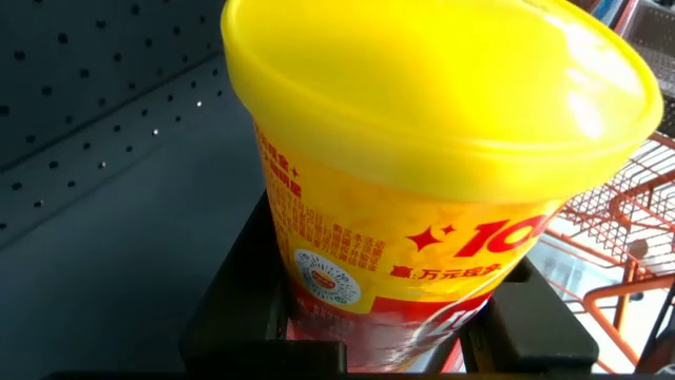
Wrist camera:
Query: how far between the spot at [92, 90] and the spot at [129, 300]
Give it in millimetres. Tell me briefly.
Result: Measured point to point, the spot at [92, 90] and the spot at [129, 300] are 148 mm apart.
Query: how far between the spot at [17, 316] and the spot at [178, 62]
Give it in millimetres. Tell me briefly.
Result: Measured point to point, the spot at [17, 316] and the spot at [178, 62] are 212 mm apart.
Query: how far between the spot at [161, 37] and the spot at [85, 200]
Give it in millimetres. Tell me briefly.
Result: Measured point to point, the spot at [161, 37] and the spot at [85, 200] are 142 mm apart.
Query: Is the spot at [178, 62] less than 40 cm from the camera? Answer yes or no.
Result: yes
